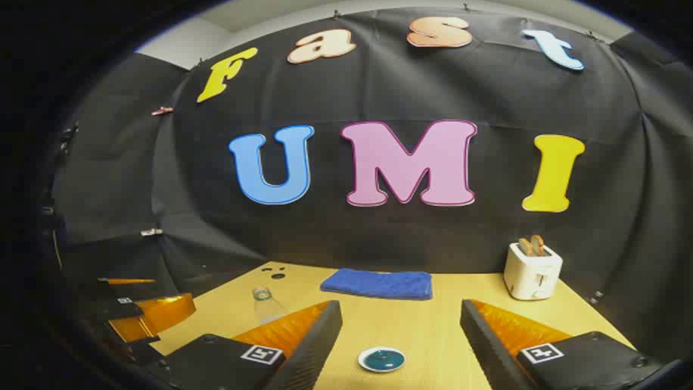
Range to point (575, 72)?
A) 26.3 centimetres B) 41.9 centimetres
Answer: B)
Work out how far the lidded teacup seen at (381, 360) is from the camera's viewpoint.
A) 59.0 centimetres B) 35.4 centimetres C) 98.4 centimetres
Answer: B)
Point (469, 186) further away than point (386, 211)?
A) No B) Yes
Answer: A)
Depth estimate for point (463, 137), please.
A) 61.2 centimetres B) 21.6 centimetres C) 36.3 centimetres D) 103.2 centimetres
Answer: A)
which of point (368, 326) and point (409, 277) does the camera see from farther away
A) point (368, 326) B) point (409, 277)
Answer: B)
